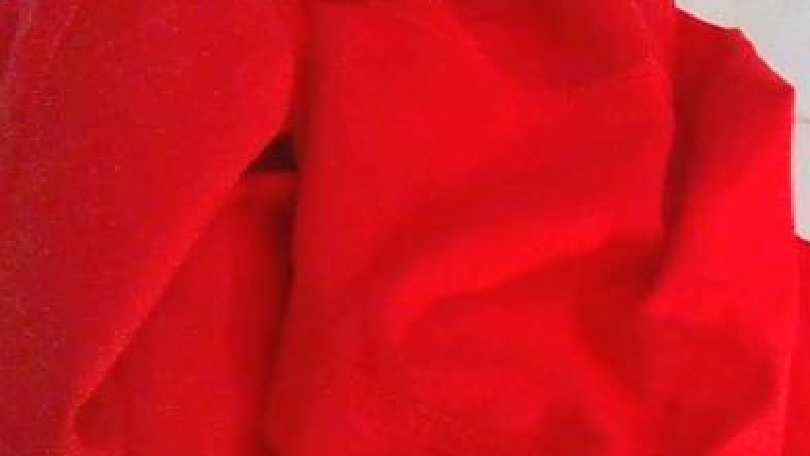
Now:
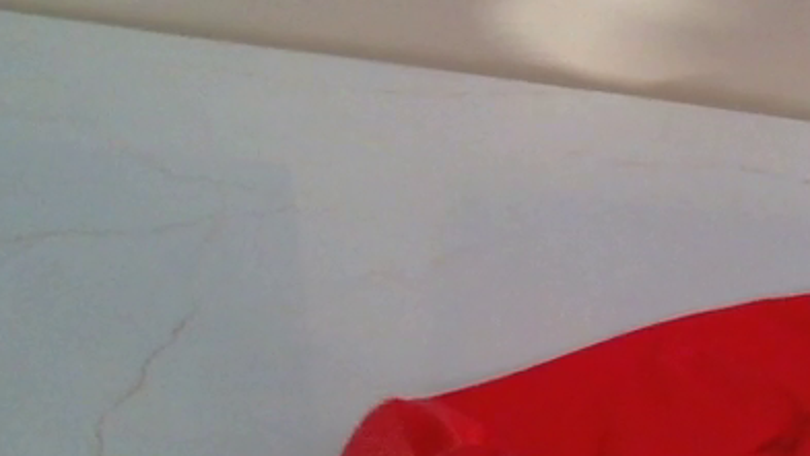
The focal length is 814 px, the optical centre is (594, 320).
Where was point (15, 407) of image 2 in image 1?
out of view
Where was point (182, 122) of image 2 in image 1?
out of view
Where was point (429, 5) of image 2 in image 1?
out of view
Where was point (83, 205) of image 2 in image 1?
out of view
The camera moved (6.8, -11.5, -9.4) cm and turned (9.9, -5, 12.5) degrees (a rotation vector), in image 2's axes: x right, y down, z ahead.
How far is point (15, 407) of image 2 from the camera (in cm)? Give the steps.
Match in image 1: out of view, so can't triangulate
Estimated depth ≈ 37.1 cm
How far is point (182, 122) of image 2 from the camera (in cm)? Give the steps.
Match in image 1: out of view, so can't triangulate
Estimated depth ≈ 48.5 cm
